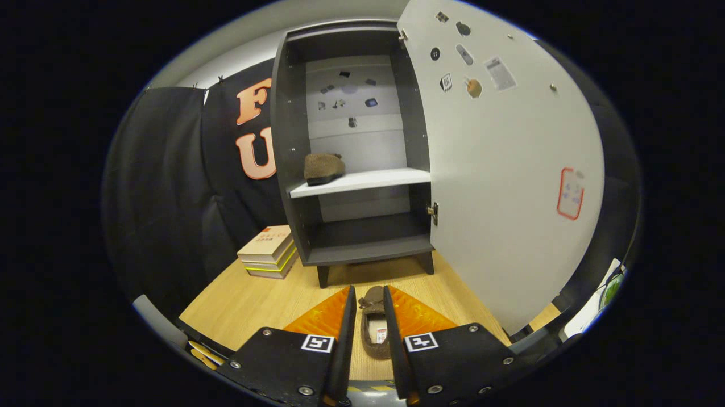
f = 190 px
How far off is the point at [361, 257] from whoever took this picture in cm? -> 41.6
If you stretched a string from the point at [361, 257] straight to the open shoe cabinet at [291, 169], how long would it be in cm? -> 28.9
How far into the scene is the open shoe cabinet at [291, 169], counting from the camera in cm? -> 41.2
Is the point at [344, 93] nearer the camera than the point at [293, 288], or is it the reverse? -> point at [293, 288]
